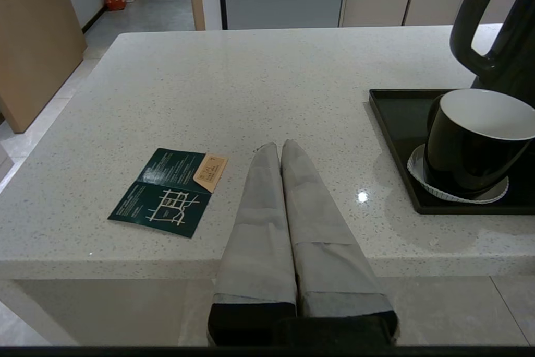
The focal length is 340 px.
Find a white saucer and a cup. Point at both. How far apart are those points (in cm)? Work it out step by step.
White saucer: at (496, 191), depth ~ 35.9 cm
Cup: at (485, 125), depth ~ 33.5 cm
Gap across the image ~ 7.3 cm
Depth gap = 35.9 - 33.5 = 2.4 cm
Distance = sqrt(gap across the image**2 + depth gap**2) = sqrt(7.3**2 + 2.4**2) = 7.7 cm
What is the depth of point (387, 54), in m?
0.644
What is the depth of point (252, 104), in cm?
52.9
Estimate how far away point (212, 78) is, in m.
0.592
